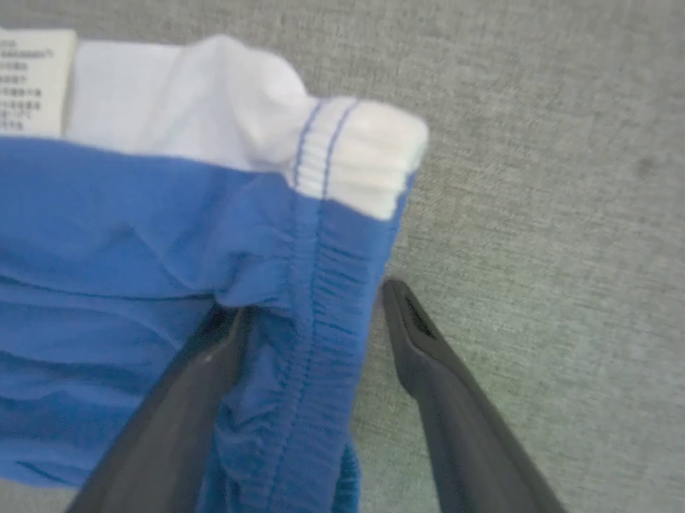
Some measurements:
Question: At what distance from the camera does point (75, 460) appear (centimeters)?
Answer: 9.9 cm.

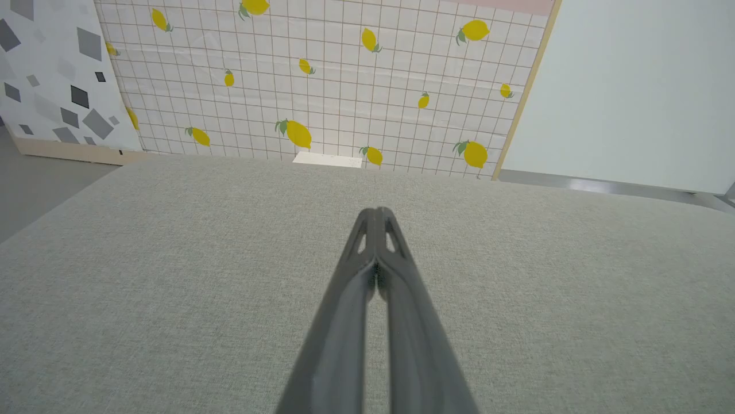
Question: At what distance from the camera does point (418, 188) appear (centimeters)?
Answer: 39.6 cm.

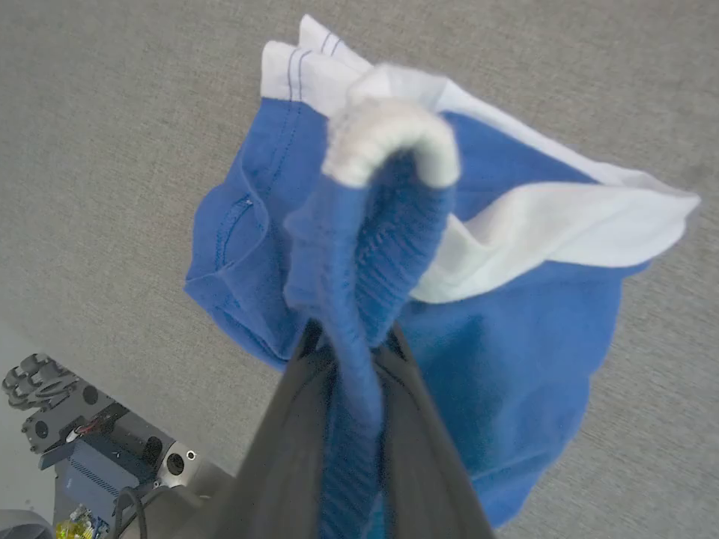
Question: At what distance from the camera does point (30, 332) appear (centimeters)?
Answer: 22.6 cm.

